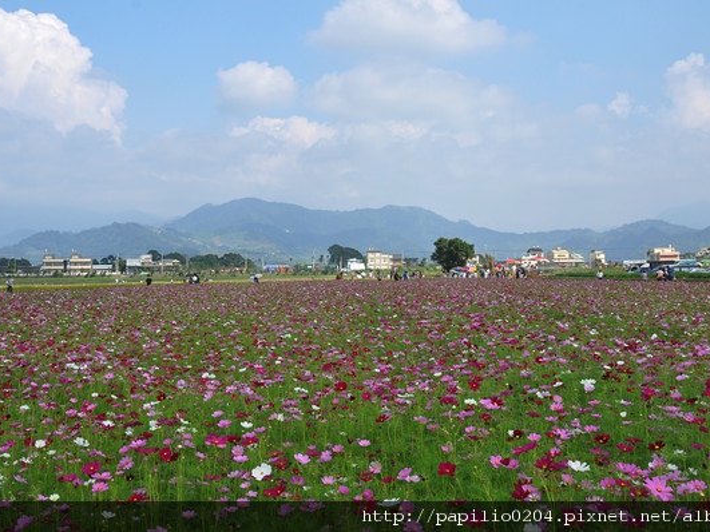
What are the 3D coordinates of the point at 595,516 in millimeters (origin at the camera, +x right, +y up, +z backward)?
(1548, -1615, -3635)

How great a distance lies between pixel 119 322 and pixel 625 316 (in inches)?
567

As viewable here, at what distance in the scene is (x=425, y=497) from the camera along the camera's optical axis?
431cm

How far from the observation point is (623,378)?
26.5ft

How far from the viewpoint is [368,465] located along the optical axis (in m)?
5.01

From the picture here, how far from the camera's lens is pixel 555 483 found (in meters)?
4.20

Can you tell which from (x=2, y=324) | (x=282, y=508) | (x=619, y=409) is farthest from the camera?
(x=2, y=324)

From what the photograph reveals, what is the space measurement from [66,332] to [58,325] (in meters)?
1.68

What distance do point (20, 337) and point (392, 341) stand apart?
9289 millimetres

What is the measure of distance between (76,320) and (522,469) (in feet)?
52.8

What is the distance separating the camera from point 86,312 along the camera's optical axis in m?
19.7

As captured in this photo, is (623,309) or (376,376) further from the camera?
(623,309)

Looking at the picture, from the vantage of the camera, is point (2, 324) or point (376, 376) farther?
point (2, 324)

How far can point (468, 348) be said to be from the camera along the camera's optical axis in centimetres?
1053

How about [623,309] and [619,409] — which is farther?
[623,309]

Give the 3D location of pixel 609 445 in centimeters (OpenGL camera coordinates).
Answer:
(242, -171, -538)

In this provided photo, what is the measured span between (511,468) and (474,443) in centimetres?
109

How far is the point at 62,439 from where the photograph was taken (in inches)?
233

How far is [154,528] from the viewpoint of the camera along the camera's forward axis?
3.81 metres

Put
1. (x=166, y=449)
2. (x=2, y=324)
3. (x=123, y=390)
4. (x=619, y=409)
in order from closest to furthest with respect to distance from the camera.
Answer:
(x=166, y=449)
(x=619, y=409)
(x=123, y=390)
(x=2, y=324)

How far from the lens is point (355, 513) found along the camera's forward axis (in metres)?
3.87

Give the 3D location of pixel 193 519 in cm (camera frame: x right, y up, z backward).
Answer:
(-119, -187, -410)

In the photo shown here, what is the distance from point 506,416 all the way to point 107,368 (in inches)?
279
